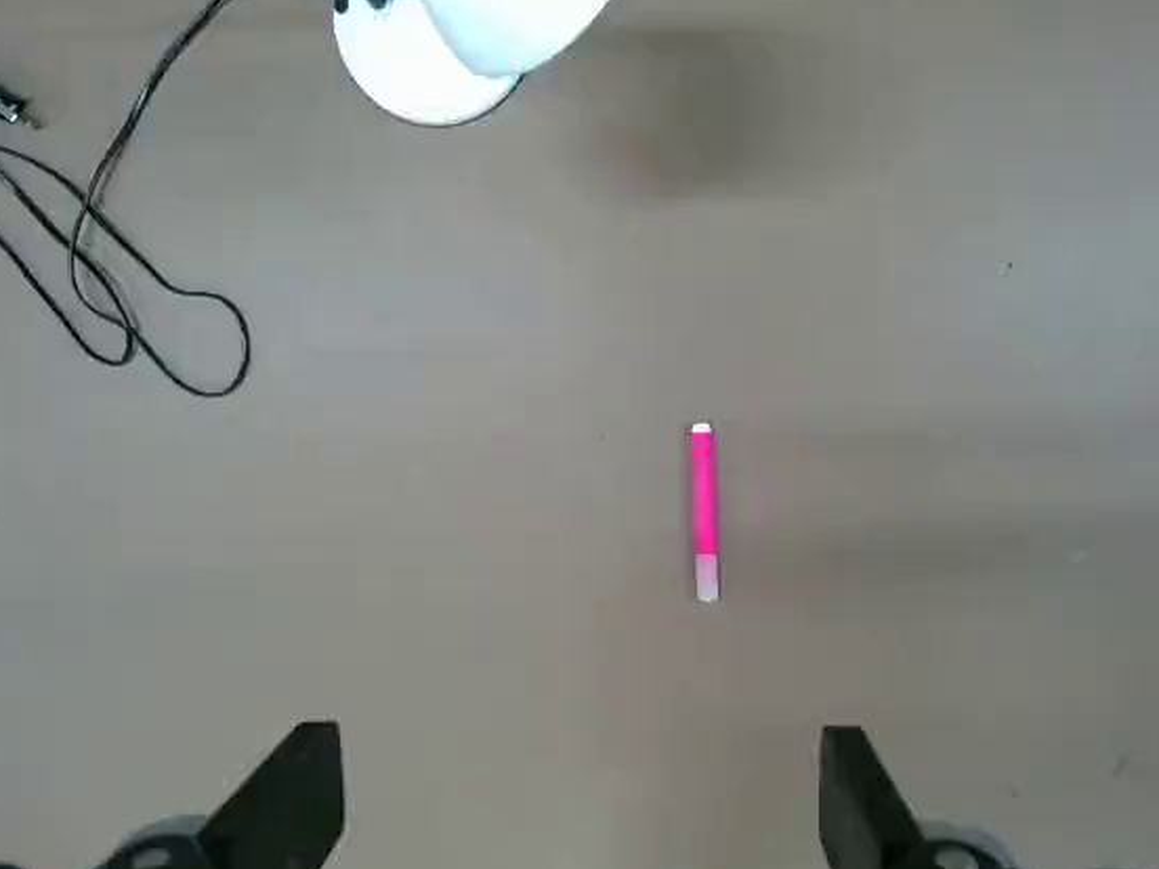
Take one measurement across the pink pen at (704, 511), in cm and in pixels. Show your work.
Actual size ≈ 13.4 cm
Edges: (701, 422), (708, 601)
Apparent size = √((708 − 701)² + (601 − 422)²) = 179 px
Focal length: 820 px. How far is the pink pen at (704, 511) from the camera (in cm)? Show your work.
Depth = focal length × actual size ÷ apparent size = 820 × 13.4 ÷ 179 = 61.4 cm
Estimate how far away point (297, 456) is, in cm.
61.4
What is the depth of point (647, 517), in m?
0.615
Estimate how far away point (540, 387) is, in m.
0.604
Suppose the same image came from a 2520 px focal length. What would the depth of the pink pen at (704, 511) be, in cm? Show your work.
Depth = focal length × actual size ÷ apparent size = 2520 × 13.4 ÷ 179 = 188.6 cm
